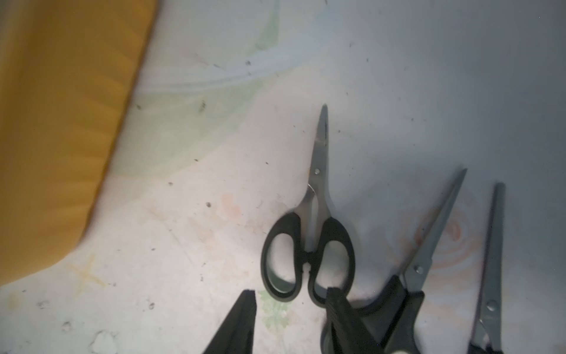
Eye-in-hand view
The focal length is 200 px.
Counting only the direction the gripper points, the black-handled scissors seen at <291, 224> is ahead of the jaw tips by 44 mm.
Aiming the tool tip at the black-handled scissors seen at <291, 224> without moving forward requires 4 mm right and 5 mm up.
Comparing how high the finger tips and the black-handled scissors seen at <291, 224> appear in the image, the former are lower.
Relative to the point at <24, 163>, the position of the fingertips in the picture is lower.
